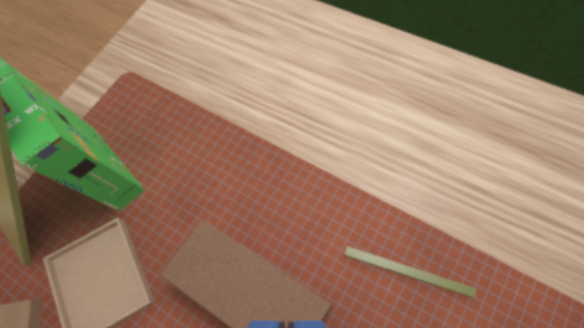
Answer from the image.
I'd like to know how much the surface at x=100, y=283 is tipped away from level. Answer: roughly 0°
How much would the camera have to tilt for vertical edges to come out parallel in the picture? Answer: roughly 66°
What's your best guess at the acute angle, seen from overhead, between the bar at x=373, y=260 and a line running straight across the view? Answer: roughly 20°
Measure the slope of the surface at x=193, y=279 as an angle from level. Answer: roughly 0°
